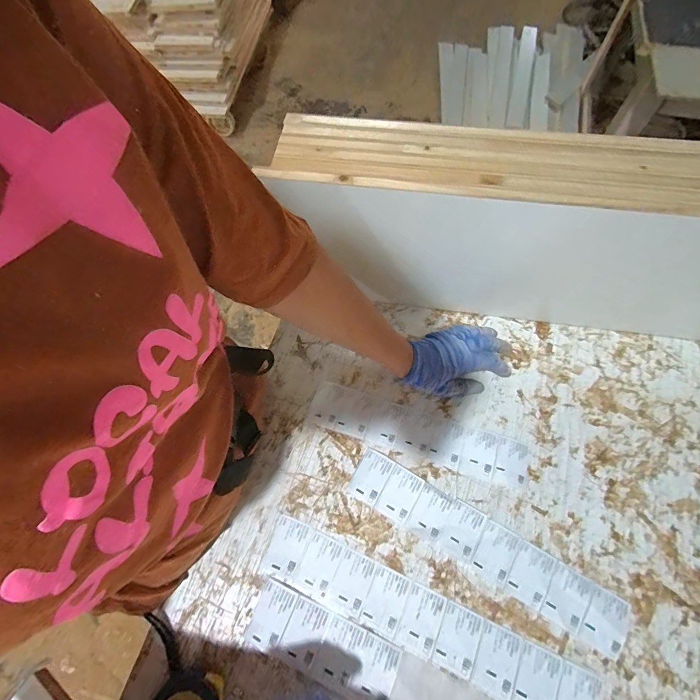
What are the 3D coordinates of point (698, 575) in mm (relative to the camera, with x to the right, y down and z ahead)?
(390, 253, 415)

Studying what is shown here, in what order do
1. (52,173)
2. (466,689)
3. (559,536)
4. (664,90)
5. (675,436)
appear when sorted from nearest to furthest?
(52,173)
(466,689)
(559,536)
(675,436)
(664,90)

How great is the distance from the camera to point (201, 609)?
413 millimetres

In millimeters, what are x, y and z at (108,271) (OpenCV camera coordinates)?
(-114, -37, 174)

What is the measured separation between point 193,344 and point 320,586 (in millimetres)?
341

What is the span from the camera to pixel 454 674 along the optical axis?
382 mm

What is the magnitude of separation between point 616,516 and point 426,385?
268 millimetres

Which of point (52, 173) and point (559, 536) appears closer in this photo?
point (52, 173)

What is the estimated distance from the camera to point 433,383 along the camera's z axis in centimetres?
46.6

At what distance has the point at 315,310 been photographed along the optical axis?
38.0cm

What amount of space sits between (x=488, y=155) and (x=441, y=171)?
0.05 m

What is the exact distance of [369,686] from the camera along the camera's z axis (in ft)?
1.24

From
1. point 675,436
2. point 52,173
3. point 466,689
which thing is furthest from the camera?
point 675,436

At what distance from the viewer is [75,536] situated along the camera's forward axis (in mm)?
180

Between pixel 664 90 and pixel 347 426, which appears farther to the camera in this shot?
pixel 664 90

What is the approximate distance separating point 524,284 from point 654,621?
0.40 meters

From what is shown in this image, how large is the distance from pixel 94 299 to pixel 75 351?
0.03 m

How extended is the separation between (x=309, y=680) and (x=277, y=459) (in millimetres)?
227

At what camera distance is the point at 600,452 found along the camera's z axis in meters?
0.47

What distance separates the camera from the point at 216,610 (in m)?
0.41

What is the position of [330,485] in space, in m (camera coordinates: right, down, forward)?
(-0.025, 0.169, 0.462)

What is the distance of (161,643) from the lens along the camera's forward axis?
15.70 inches

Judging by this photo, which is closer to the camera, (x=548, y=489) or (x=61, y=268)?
(x=61, y=268)
